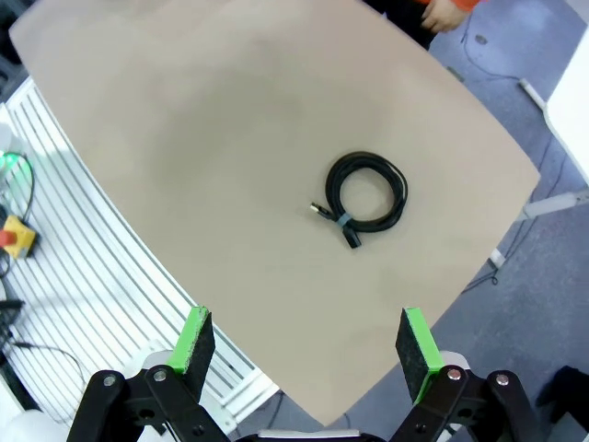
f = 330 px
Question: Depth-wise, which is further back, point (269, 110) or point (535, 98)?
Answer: Point (535, 98)

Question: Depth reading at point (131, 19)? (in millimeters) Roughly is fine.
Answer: ~540 mm

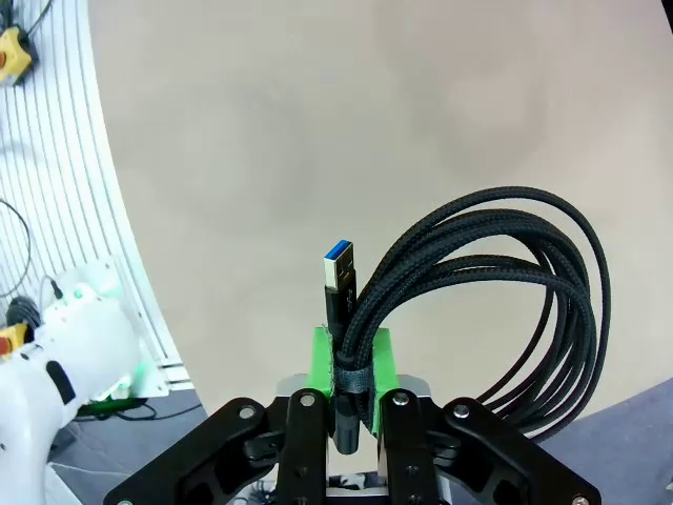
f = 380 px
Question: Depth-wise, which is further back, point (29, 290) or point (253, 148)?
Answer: Point (29, 290)

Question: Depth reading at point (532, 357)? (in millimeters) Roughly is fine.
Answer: ~339 mm

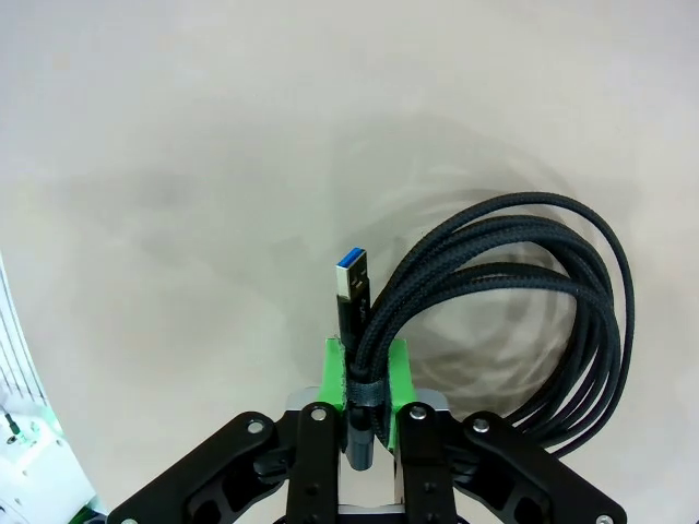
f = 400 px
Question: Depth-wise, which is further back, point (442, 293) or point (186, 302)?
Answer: Point (186, 302)

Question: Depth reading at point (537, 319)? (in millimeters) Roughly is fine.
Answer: ~164 mm

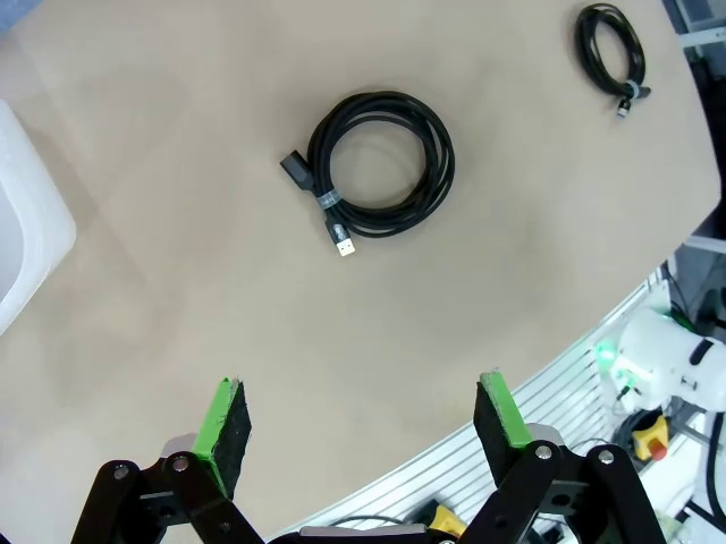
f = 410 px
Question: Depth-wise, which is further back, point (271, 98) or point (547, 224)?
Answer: Point (547, 224)

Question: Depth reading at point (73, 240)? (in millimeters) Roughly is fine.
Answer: ~283 mm

